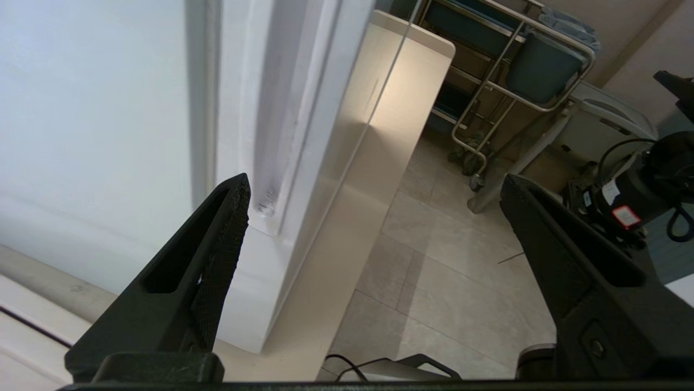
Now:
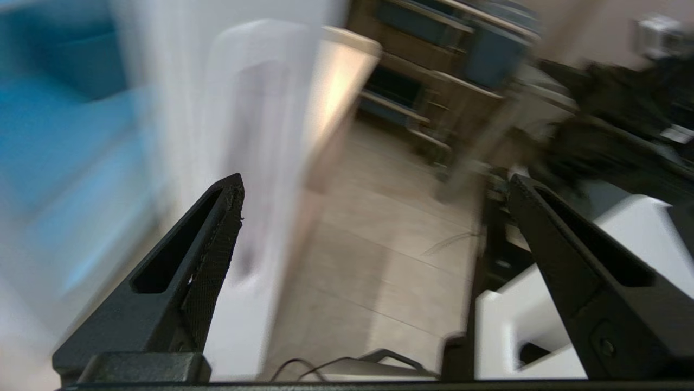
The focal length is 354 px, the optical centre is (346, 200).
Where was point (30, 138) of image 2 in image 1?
hidden
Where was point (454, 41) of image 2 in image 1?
[503, 49]
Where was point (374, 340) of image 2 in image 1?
[406, 344]
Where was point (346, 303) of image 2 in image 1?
[379, 304]
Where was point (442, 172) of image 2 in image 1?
[475, 182]
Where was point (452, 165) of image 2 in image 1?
[484, 175]
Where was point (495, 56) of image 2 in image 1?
[547, 69]
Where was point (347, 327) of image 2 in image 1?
[380, 329]
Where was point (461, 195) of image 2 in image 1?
[492, 206]
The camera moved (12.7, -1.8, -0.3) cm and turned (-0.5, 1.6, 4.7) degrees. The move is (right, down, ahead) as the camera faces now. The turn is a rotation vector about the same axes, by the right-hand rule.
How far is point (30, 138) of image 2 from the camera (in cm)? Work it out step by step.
In image 1: hidden, so can't triangulate
Estimated depth ~ 36.8 cm
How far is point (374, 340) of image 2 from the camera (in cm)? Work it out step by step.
In image 1: (406, 344)
Lens distortion: small
Corrected for the turn = (406, 344) rotated by (0.5, -1.6, -4.7) degrees = (407, 335)
Parallax in x = 407 - 374 = 33 px
Pixels from centre = 407 - 346 = 61 px
Depth = (focal length * move right - pixels from centre * move ahead) / parallax = (354 * 12.7 - 61 * (-0.3)) / 33 = (4495.8 - (-18.3)) / 33 = 4514.1 / 33 = 136.8 cm
